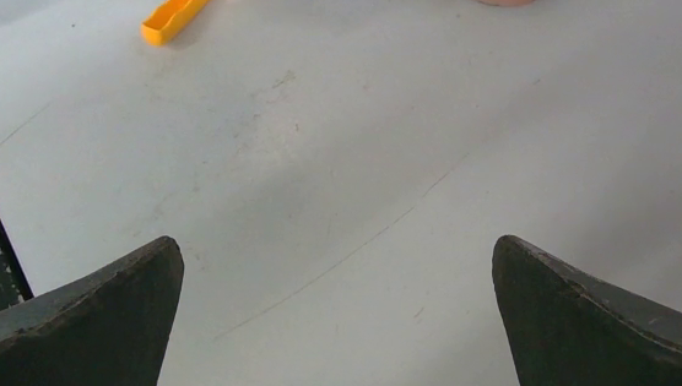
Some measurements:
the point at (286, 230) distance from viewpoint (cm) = 42.2
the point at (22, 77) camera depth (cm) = 46.7
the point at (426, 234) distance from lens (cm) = 42.9
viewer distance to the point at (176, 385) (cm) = 36.8
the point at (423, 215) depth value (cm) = 43.6
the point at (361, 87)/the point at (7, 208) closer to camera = point at (7, 208)
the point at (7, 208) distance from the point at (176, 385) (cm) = 19.7
